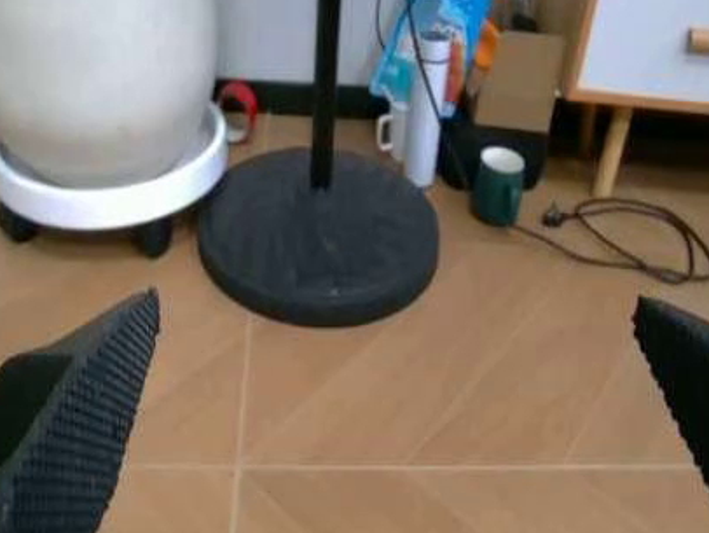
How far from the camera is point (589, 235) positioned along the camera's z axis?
3.624 feet

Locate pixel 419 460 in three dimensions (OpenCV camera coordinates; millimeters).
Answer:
(82, 182, 699)

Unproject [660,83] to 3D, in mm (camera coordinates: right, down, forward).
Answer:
(574, -257, 1080)

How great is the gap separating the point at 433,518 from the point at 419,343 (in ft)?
0.798

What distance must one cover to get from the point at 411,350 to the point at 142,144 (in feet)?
1.543

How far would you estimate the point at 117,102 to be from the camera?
31.68 inches

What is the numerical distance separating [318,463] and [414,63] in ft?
2.148

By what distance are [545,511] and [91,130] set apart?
28.50 inches

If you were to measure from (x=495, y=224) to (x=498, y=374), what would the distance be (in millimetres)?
324

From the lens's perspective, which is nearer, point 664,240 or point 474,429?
point 474,429

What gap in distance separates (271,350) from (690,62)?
869 mm

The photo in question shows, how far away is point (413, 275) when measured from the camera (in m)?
0.906

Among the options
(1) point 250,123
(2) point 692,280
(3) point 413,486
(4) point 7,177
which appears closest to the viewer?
(3) point 413,486

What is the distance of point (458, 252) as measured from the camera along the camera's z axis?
102.5 cm

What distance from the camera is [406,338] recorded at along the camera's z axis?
85.6cm

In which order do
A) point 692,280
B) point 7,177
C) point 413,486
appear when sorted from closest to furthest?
point 413,486, point 7,177, point 692,280

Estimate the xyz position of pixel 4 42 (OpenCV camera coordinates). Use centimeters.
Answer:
(-47.4, -22.7, 75.2)

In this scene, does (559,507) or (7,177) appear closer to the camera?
(559,507)

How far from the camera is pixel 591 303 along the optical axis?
955 millimetres

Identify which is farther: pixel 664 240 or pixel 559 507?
pixel 664 240

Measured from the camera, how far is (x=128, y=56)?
2.589ft

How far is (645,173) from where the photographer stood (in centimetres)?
131.3

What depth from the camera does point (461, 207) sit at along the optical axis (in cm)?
113.8
